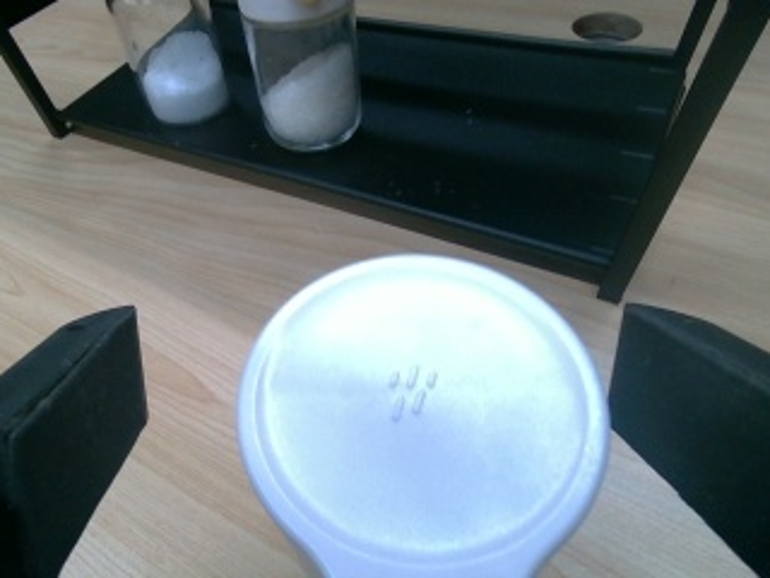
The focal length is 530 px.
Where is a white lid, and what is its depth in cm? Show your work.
Location: (422, 408)
Endpoints: (239, 416), (605, 416)
Size in the image = 605 - 239 = 366 px
Actual size ~ 6.0 cm
Depth = focal length * actual size / size in the image = 530 * 6.0 / 366 = 8.7 cm
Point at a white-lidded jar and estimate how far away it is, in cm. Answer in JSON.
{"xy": [301, 30], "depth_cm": 25.4}
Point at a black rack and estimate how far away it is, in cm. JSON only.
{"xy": [520, 150], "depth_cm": 29.8}
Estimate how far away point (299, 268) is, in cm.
28.0
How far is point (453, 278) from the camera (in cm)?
10.0
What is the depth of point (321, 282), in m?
0.103
